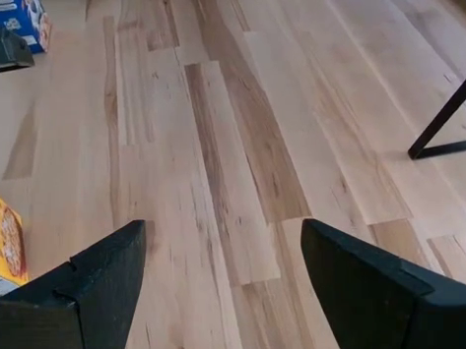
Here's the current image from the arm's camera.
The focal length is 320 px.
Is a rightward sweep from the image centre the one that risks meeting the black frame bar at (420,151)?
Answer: yes
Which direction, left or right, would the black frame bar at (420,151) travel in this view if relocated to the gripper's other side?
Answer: left
